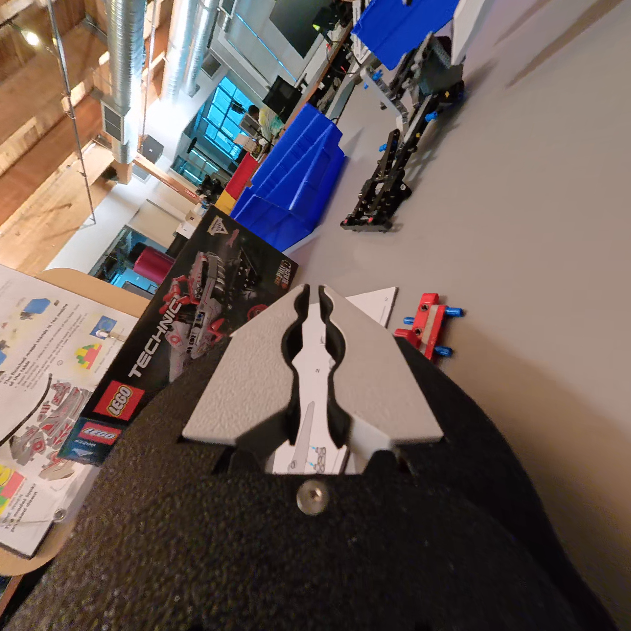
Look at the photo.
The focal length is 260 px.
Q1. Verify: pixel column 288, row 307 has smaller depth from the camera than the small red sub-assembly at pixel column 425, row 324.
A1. Yep

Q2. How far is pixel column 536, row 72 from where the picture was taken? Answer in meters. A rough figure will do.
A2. 0.20 meters

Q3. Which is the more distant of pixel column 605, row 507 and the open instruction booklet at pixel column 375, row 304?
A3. The open instruction booklet at pixel column 375, row 304

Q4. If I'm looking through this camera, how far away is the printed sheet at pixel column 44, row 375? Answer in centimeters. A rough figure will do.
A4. 35 centimeters

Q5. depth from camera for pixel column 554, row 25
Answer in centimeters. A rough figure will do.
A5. 21 centimeters

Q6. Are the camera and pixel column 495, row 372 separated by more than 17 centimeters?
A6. Nope

